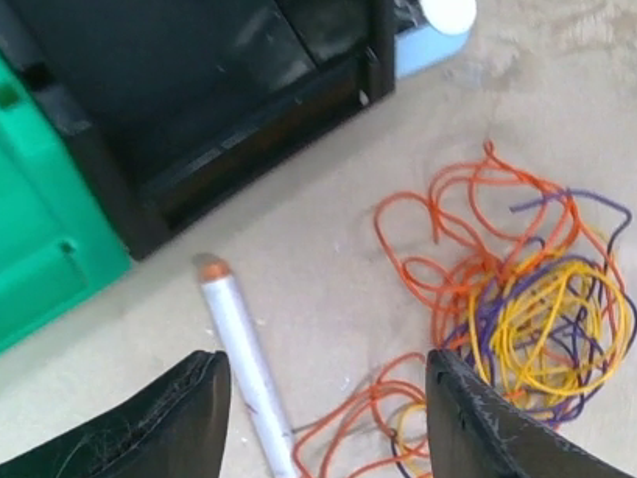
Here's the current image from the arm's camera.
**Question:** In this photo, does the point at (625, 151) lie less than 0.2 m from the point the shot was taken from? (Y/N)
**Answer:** N

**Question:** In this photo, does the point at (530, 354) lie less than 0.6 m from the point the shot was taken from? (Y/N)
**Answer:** Y

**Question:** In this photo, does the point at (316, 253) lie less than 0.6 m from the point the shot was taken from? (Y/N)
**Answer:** Y

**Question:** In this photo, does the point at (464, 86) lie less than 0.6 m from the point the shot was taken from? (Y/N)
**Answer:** Y

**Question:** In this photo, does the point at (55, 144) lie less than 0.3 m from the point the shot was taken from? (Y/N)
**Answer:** Y

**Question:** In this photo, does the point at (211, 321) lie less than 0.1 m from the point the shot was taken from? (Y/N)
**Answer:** N

